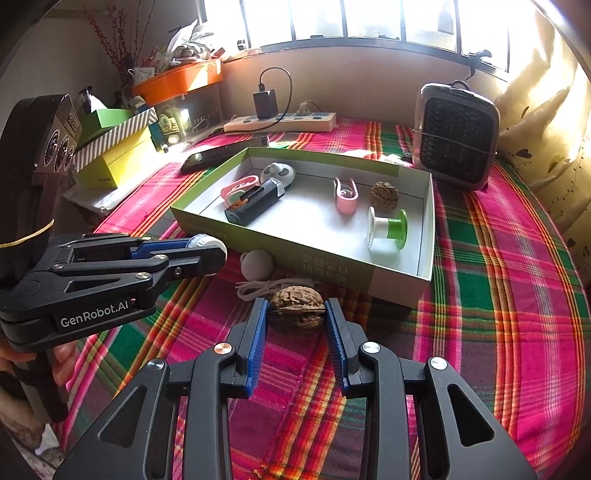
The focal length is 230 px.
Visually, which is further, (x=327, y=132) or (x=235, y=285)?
(x=327, y=132)

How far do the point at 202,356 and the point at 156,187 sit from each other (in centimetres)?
36.4

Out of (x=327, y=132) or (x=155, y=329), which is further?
(x=327, y=132)

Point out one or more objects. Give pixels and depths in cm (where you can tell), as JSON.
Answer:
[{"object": "walnut", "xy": [297, 309], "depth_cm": 10.6}, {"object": "plaid cloth", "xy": [498, 314]}, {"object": "white cable", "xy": [266, 287]}]

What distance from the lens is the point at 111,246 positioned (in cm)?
11.6

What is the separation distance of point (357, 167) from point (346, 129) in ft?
0.782

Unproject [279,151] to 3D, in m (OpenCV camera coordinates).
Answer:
(-0.019, -0.123, 0.272)

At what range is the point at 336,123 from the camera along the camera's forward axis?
455mm

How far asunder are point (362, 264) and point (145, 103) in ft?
2.316

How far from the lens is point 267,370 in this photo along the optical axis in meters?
0.129

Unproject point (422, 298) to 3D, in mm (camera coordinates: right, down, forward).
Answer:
(97, 38, 149)

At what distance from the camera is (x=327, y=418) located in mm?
104

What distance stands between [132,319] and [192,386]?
46 mm

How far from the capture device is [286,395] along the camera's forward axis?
4.59 inches

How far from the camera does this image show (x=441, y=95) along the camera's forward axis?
17.9 centimetres

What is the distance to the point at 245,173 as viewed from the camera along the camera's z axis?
0.300 meters

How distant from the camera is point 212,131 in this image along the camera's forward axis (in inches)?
21.00

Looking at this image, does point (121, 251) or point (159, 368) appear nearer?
point (159, 368)
